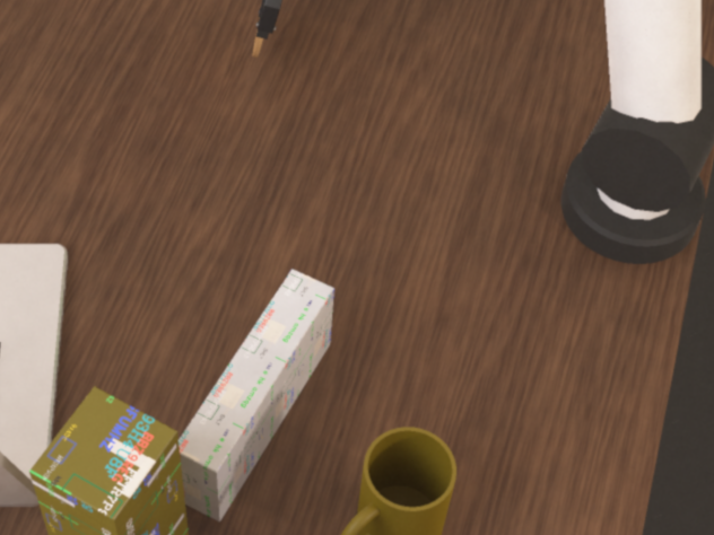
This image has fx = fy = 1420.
- Is the surface at (34, 482) more in the foreground than the surface at (402, 481)?
A: No
B: Yes
- B
- Say whether the surface at (6, 222) is located less than 83 cm from the camera that shot this.
A: Yes
B: No
- B
- distance the box at (254, 394) and the surface at (34, 482)
A: 20 cm
B: 10 cm
C: 14 cm
- A
- Depth to the box at (254, 394), please.
A: 217 cm
B: 106 cm
C: 447 cm
D: 51 cm
- B
- Calculate the distance from the surface at (383, 446) to the surface at (525, 410).
A: 24 cm
B: 17 cm
- B
- What's the distance from my viewpoint to the surface at (525, 410)?
A: 116 cm
B: 196 cm
- A
- how far away is the surface at (560, 492) from the camera in this shot
A: 227 cm
B: 112 cm
- B
